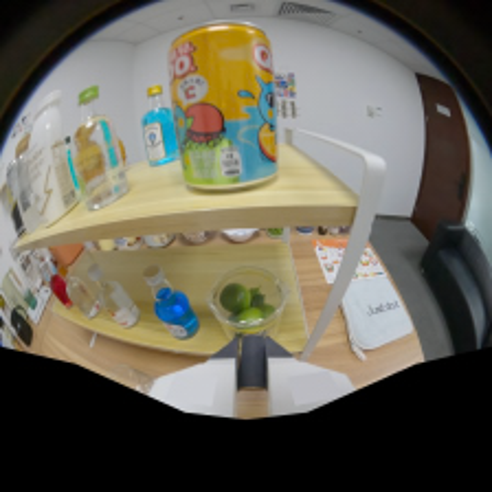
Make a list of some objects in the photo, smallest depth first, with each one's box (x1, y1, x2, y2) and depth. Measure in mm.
- wooden two-tier shelf: [15, 145, 358, 356]; 88 mm
- blue liquid bottle: [141, 86, 180, 167]; 154 mm
- blue liquid bottle: [143, 266, 200, 340]; 173 mm
- clear glass bottle: [88, 264, 141, 327]; 181 mm

